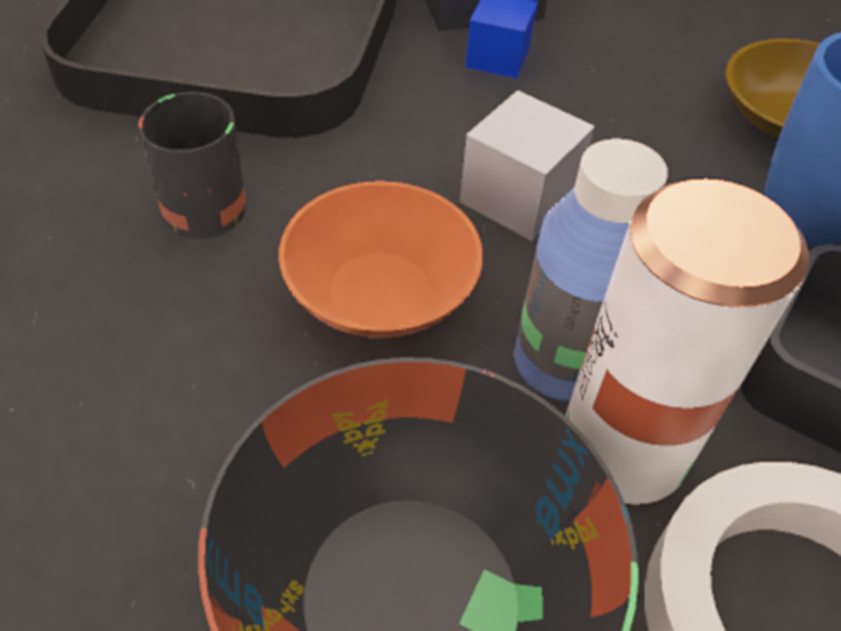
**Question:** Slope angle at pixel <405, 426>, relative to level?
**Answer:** 61 degrees

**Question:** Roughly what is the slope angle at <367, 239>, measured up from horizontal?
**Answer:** 43 degrees

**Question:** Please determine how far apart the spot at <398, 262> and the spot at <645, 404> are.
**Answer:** 0.166 m

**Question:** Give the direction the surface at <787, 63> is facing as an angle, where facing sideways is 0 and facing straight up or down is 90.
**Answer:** 39 degrees

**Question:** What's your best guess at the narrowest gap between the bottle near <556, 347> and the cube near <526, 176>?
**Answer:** 0.051 m

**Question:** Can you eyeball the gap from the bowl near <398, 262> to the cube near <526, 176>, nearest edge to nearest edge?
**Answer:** 0.032 m

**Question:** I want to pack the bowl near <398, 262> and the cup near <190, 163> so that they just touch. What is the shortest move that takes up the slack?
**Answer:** 0.042 m

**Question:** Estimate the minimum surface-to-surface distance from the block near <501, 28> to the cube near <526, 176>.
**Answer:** 0.076 m

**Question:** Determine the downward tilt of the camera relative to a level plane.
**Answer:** 51 degrees

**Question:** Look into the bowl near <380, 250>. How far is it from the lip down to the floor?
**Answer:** 0.028 m

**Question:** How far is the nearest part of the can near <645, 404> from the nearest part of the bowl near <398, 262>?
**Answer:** 0.061 m

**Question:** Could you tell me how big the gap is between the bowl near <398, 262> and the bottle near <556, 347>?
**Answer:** 0.023 m

